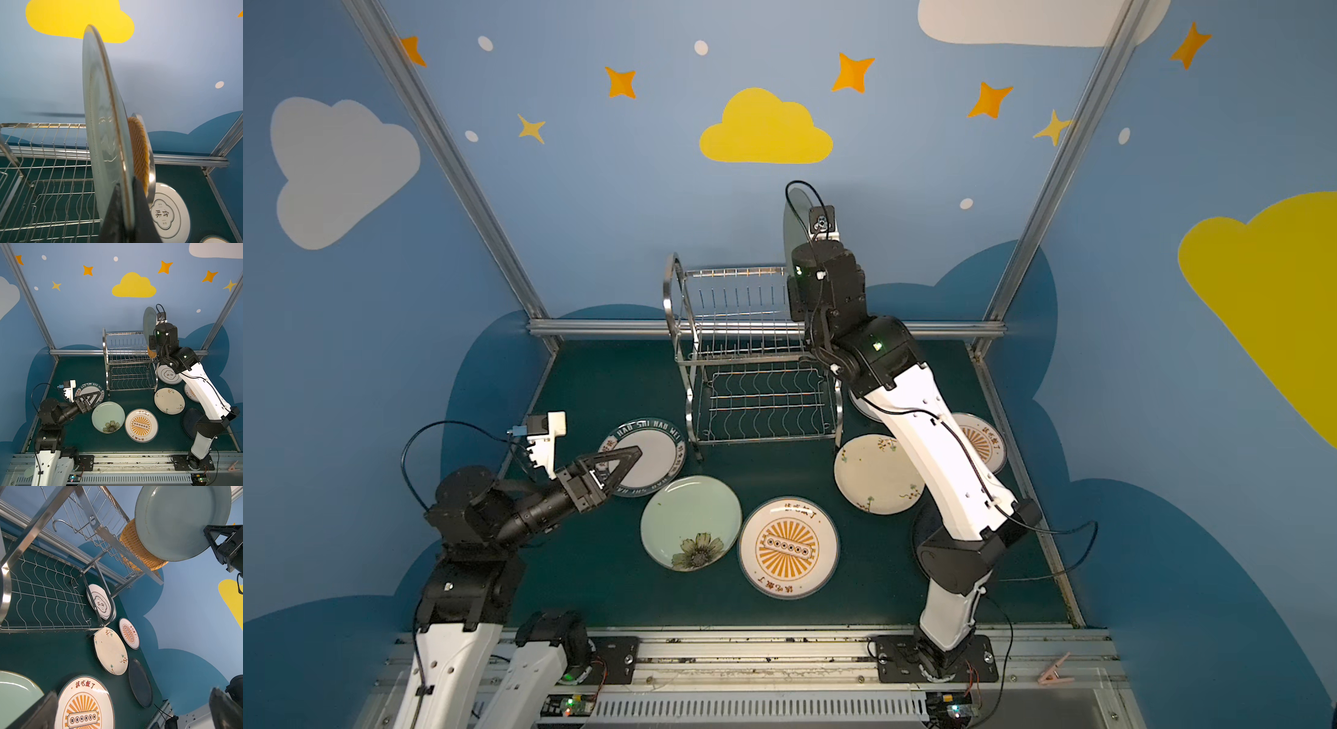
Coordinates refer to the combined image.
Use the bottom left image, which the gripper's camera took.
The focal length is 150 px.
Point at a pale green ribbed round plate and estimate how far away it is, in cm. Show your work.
Pixel: (182, 509)
Opposite edges: (135, 511), (230, 511)
Size in the image = 230 - 135 = 95 px
Actual size ~ 21.1 cm
Depth = focal length * actual size / size in the image = 150 * 21.1 / 95 = 33.3 cm
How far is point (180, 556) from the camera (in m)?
0.369
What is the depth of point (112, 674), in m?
0.544
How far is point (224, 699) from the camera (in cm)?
8.1
